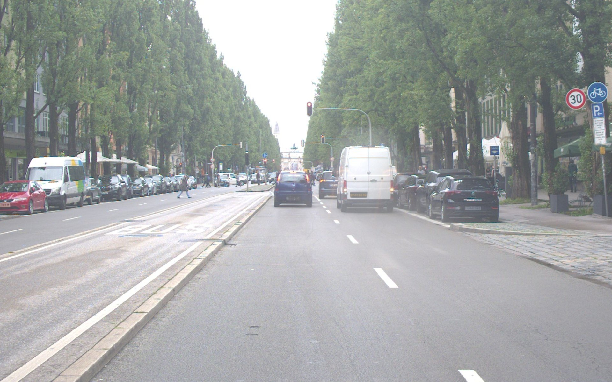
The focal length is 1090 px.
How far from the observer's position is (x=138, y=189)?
233 feet

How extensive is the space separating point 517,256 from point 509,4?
23024 millimetres

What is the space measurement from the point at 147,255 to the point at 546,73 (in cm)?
2193

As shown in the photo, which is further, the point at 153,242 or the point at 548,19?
the point at 548,19

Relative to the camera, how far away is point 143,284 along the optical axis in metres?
13.9

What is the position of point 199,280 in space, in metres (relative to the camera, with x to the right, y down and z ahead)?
(-1.44, 1.28, 15.05)

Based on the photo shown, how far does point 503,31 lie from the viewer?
36.7m

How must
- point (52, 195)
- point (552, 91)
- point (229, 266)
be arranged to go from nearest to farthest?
point (229, 266) < point (552, 91) < point (52, 195)

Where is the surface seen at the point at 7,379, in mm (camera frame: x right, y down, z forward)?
(-2031, 1311, 7490)

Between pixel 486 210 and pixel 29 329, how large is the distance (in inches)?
948

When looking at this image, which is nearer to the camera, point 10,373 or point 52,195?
point 10,373

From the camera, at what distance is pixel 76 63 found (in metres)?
69.4

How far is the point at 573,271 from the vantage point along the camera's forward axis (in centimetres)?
1682

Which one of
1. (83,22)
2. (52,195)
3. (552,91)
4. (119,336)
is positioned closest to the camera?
(119,336)

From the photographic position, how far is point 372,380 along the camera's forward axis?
803cm

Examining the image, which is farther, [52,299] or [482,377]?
[52,299]

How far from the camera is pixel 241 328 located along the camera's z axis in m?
10.6

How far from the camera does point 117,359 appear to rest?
8.58m

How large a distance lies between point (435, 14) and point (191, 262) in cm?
4359

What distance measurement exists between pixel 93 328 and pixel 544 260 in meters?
10.8

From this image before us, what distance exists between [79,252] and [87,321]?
9.02 m

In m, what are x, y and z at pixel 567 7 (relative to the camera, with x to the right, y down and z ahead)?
(8.36, -5.66, 34.63)

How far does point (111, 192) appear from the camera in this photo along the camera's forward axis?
6731 centimetres
